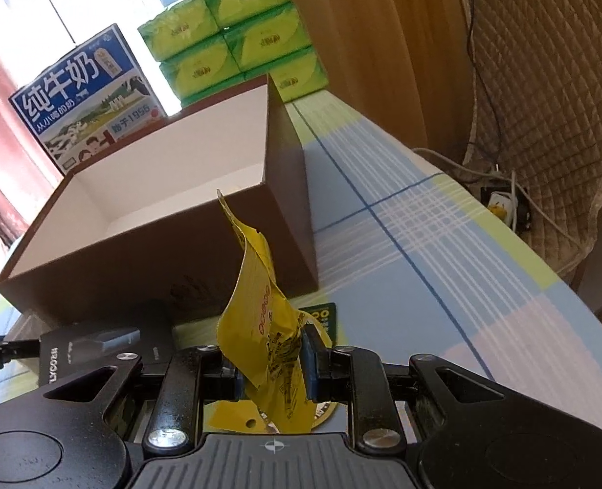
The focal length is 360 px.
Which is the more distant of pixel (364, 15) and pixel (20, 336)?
pixel (364, 15)
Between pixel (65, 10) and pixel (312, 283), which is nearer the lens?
pixel (312, 283)
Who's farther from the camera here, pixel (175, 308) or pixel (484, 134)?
pixel (484, 134)
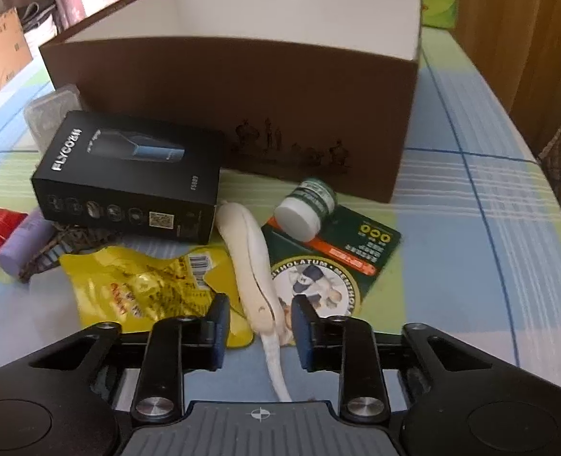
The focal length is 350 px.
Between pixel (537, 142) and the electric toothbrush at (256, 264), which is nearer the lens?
electric toothbrush at (256, 264)
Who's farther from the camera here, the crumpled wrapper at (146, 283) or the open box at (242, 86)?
open box
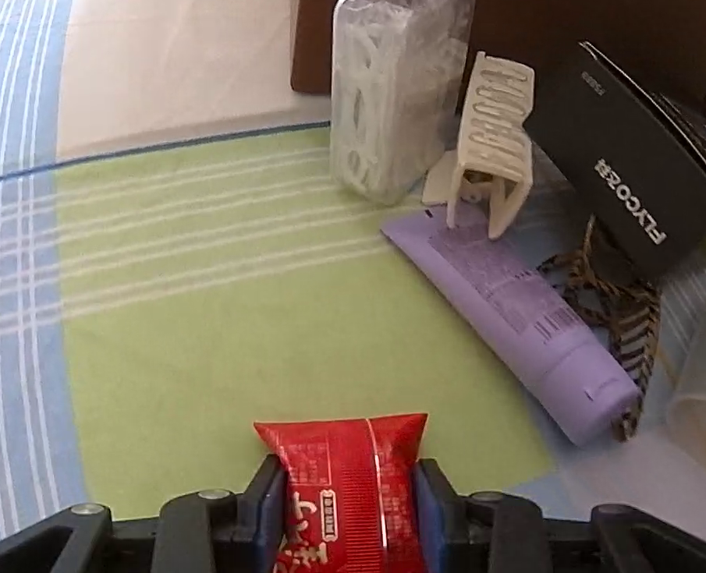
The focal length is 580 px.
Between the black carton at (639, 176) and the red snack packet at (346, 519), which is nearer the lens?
red snack packet
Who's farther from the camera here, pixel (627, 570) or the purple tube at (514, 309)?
purple tube at (514, 309)
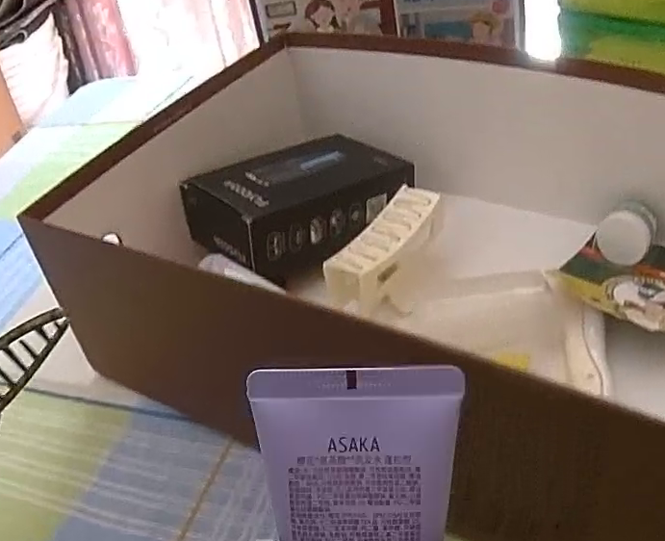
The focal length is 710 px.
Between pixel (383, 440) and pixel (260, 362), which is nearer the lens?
pixel (383, 440)
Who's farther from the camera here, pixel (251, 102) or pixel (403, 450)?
pixel (251, 102)
